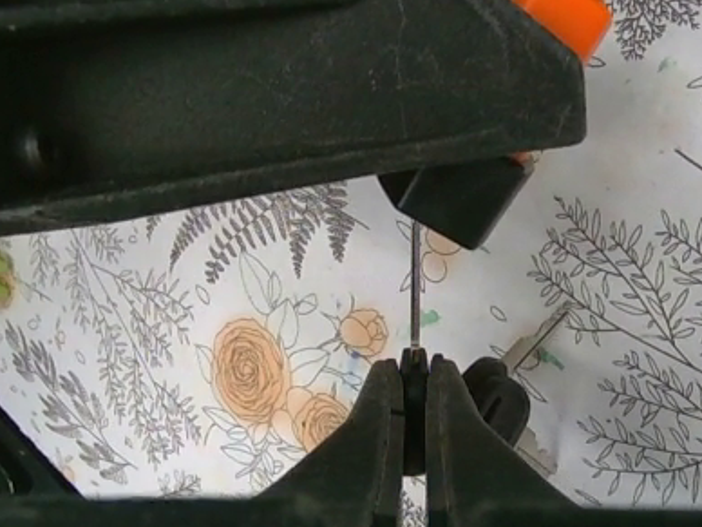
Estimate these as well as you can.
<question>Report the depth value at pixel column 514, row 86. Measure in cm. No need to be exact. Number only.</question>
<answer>10</answer>
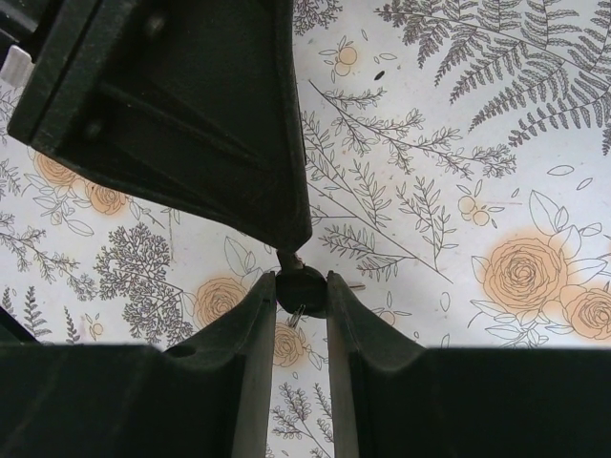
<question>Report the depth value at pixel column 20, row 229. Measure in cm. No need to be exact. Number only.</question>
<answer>25</answer>
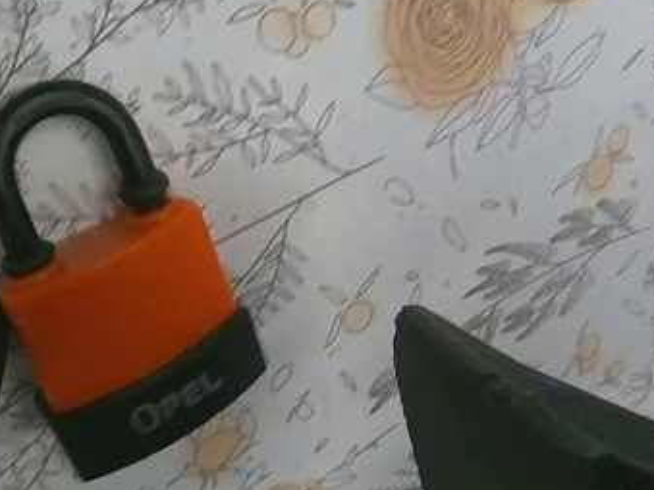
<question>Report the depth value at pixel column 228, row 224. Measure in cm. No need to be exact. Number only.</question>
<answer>17</answer>
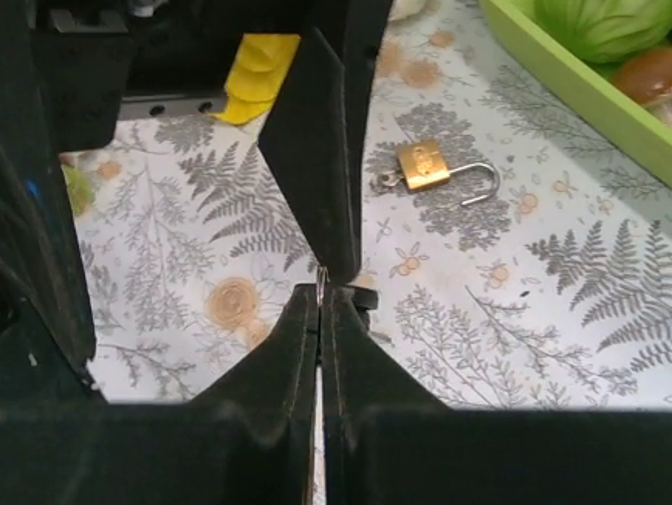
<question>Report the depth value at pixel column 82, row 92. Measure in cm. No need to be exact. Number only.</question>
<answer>18</answer>
